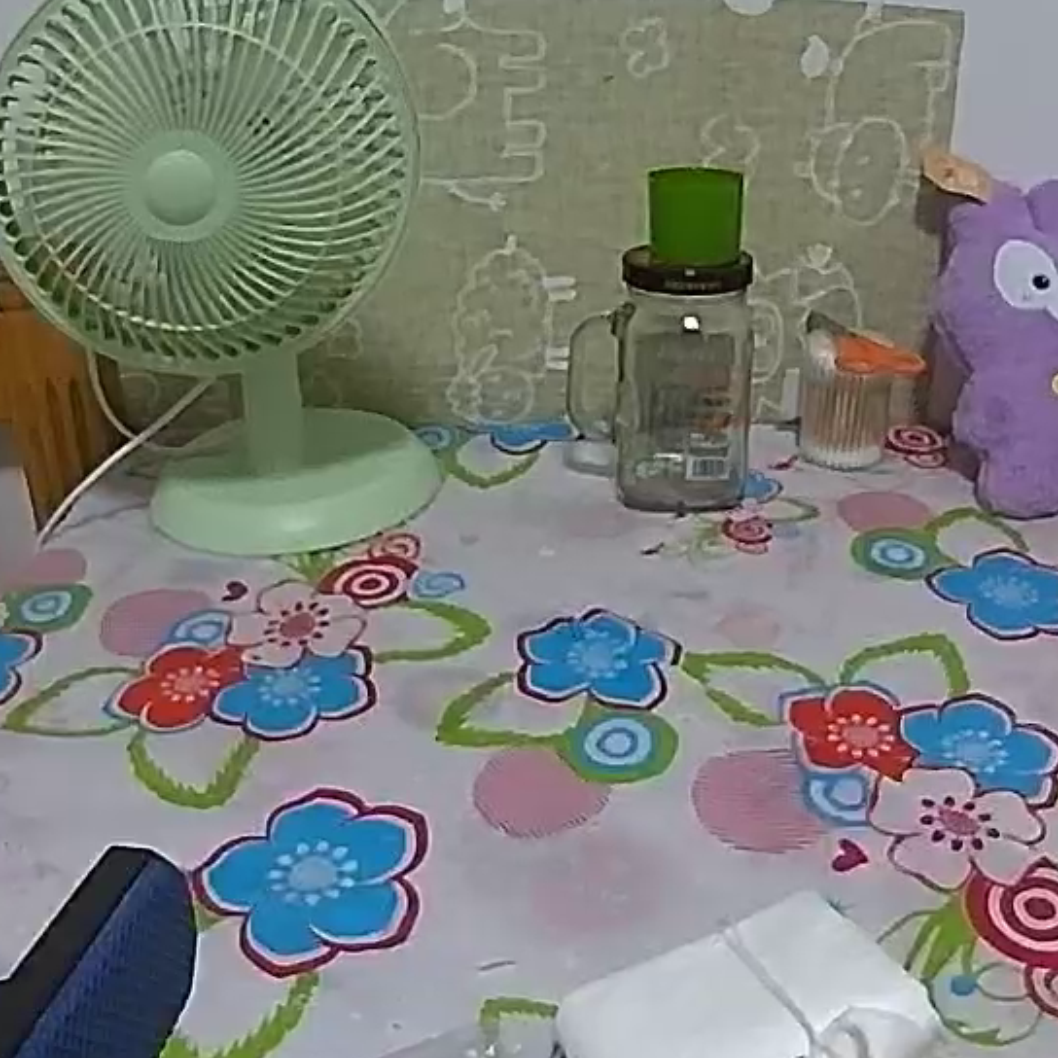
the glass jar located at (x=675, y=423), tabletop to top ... 13.2 cm.
